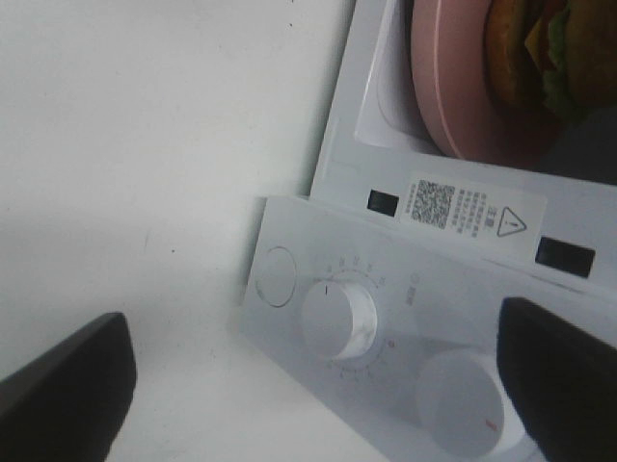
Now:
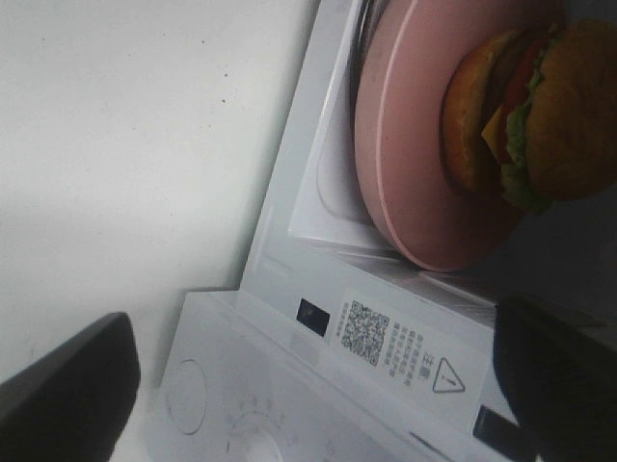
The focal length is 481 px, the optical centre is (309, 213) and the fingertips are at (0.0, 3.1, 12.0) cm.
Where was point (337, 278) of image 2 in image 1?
[404, 165]
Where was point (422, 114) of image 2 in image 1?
[468, 31]
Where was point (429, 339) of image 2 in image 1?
[492, 195]
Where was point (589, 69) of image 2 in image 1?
out of view
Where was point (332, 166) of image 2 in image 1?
[389, 80]
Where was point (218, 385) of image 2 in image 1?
[306, 259]
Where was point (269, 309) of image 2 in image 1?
[341, 205]
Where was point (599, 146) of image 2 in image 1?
out of view
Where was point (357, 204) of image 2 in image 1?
[410, 120]
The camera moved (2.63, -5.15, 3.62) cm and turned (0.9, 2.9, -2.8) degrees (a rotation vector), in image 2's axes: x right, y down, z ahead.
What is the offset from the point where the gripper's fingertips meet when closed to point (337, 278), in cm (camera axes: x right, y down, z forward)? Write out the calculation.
Same point in image 1: (404, 165)
Lens distortion: small
Without the rotation = (404, 165) rotated by (-0.9, -2.9, 2.8) degrees = (381, 177)
Shift in y = 177 - 278 = -101 px
Pixels from centre = 177 - 213 = -36 px
Depth = (focal length * move down - pixels from centre * move ahead) / shift = (481 * (-5.15) - (-36) * 3.62) / (-101) = (-2477.15 - (-130.32)) / (-101) = -2346.83 / (-101) = 23.2 cm
Right of the camera = (x - centre x) * depth / focal length = (337 - 309) * 23.2 / 481 = 1.4 cm
Down from the camera = (y - centre y) * depth / focal length = (278 - 213) * 23.2 / 481 = 3.1 cm
From the fingertips = (right, down, depth) - fingertips = (1.4, 3.1, 23.2) - (0.0, 3.1, 12.0) = (1.4, 0.0, 11.2) cm
Between the fingers? no
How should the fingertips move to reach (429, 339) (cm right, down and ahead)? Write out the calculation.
Same point in image 1: (492, 195)
Lens distortion: small
Without the rotation = (492, 195) rotated by (-0.9, -2.9, 2.8) degrees = (465, 211)
Shift in y = 211 - 339 = -128 px
Pixels from centre = 211 - 213 = -2 px
Depth = (focal length * move down - pixels from centre * move ahead) / shift = (481 * (-5.15) - (-2) * 3.62) / (-128) = (-2477.15 - (-7.24)) / (-128) = -2469.91 / (-128) = 19.3 cm
Right of the camera = (x - centre x) * depth / focal length = (429 - 309) * 19.3 / 481 = 4.8 cm
Down from the camera = (y - centre y) * depth / focal length = (339 - 213) * 19.3 / 481 = 5.1 cm
From the fingertips = (right, down, depth) - fingertips = (4.8, 5.1, 19.3) - (0.0, 3.1, 12.0) = (4.8, 2.0, 7.3) cm
Between the fingers? no
